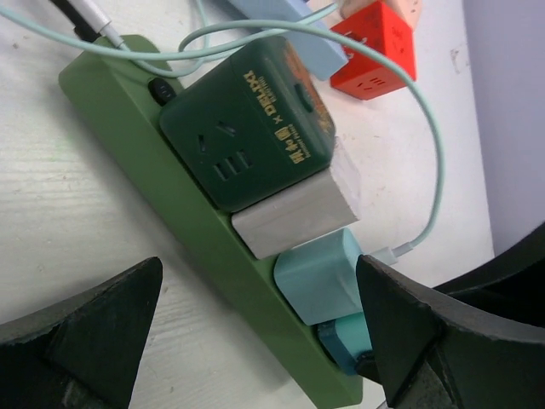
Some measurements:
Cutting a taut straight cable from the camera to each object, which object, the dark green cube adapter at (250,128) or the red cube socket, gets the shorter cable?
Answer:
the dark green cube adapter
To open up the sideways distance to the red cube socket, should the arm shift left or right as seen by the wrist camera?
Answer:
left
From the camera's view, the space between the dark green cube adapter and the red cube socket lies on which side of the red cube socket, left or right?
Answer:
left
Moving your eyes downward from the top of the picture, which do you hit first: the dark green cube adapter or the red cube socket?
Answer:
the red cube socket
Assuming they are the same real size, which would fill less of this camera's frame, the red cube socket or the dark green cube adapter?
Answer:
the red cube socket
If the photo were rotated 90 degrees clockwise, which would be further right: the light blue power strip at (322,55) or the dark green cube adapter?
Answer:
the light blue power strip
